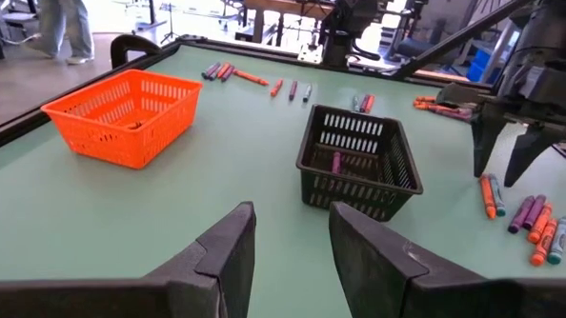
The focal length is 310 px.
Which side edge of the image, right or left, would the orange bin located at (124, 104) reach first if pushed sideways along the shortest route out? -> Left.
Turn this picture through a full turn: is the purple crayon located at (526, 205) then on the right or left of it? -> Right.
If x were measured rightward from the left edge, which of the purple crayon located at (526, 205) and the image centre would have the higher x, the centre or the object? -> The object.
